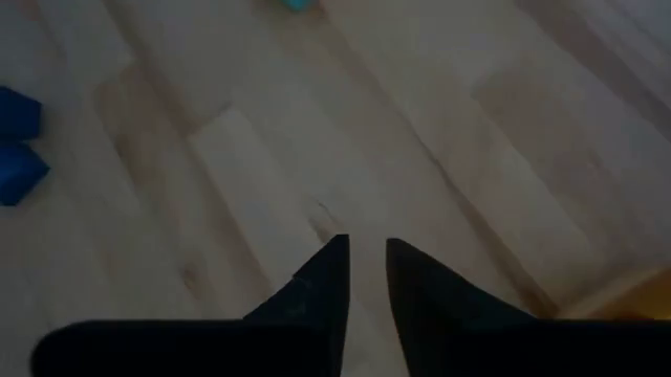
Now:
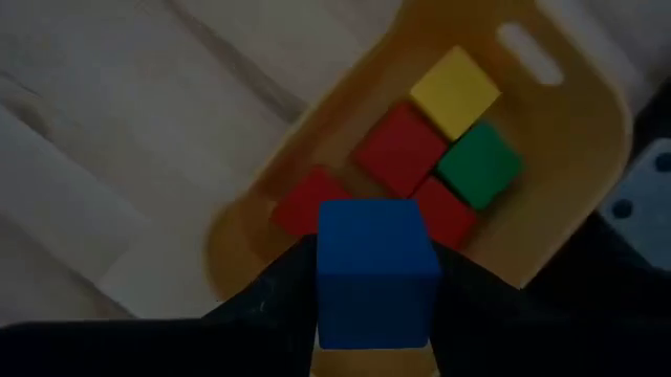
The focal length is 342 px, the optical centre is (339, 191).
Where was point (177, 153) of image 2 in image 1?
hidden
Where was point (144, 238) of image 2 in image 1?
[373, 355]
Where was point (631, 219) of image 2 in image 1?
out of view
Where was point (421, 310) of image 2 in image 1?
on the gripper
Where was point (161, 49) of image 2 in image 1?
[433, 213]
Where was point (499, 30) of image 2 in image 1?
out of view
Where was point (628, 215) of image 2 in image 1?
out of view
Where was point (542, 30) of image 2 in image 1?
out of view
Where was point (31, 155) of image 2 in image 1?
hidden
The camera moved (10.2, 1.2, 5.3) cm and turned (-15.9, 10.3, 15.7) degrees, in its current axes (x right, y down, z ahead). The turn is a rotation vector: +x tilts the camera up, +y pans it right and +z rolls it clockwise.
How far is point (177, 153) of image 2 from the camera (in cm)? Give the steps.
Match in image 1: hidden, so can't triangulate
Estimated depth ≈ 17.3 cm
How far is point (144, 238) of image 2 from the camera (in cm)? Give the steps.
Match in image 1: (373, 355)
Lens distortion: small
Corrected for the turn = (373, 355) rotated by (15.9, -10.3, -15.7) degrees = (338, 244)
Disparity in x = 338 − 144 = 194 px
Pixels from centre = 338 − 339 = -1 px
Depth = (focal length × move right − pixels from centre × move ahead) / disparity = (342 × 10.2 − (-1) × 5.3) / 194 = (3488.4 − (-5.3)) / 194 = 3493.7 / 194 = 18.0 cm
